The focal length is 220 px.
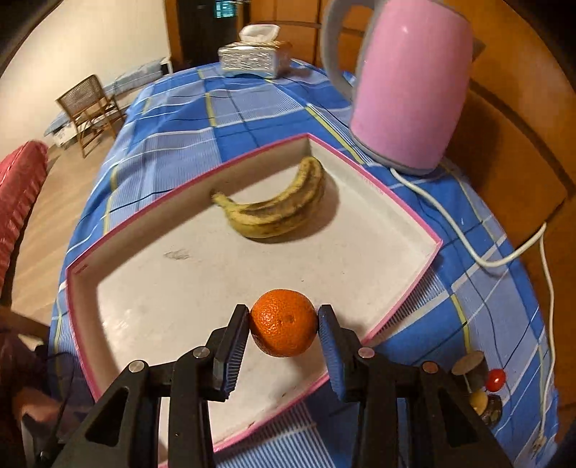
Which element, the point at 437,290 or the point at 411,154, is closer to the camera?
the point at 437,290

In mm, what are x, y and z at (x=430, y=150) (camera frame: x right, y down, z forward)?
(180, -124, 207)

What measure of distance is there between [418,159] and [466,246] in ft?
0.395

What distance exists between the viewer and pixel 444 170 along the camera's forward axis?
0.253m

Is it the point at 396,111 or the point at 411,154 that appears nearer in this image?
the point at 396,111

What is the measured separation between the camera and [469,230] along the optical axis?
209 millimetres

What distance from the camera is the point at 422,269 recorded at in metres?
0.151

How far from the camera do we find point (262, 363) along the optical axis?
0.455 feet

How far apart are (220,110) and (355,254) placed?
0.340m

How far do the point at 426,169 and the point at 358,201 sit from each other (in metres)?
0.125

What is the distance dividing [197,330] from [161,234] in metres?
0.098

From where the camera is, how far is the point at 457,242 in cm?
19.6

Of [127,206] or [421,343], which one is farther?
[127,206]

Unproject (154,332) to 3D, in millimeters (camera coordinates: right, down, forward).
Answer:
(-100, 63, 143)

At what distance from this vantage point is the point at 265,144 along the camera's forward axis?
265 mm

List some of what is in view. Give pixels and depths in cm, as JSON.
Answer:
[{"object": "tray", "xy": [414, 223], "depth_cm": 17.5}]

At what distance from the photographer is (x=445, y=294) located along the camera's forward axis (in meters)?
0.165

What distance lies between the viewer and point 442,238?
7.65 inches
